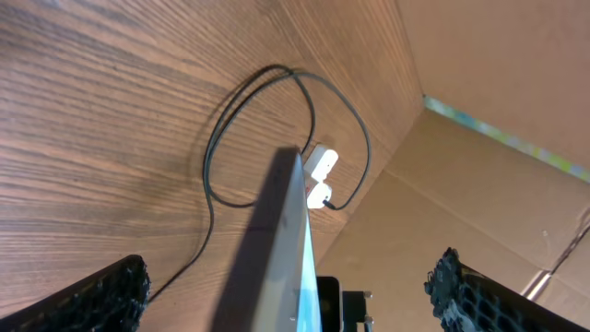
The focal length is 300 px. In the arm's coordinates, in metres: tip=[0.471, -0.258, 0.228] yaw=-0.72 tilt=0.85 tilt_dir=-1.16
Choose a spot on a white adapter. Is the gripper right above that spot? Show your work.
White adapter: at (323, 158)
Going straight down, the gripper lands at: (60, 49)
Gap right in the image ≈ 0.279 m
Gap up in the image ≈ -0.269 m
Image right, in the arm's axes = (cos(yaw), sin(yaw)) = (cos(-0.72), sin(-0.72)) = (0.752, -0.659)
Image up, in the arm's axes = (-sin(yaw), cos(yaw)) = (0.659, 0.752)
Move = gap right · image right + gap up · image up = 0.279 · (0.752, -0.659) + (-0.269) · (0.659, 0.752) = (0.033, -0.386) m
New position = tip + move = (0.471, -0.258) + (0.033, -0.386) = (0.504, -0.644) m
Length of the move = √(0.033² + (-0.386)²) = 0.387 m
Lined up (within 0.02 m)? 0.387 ≥ 0.02, so no
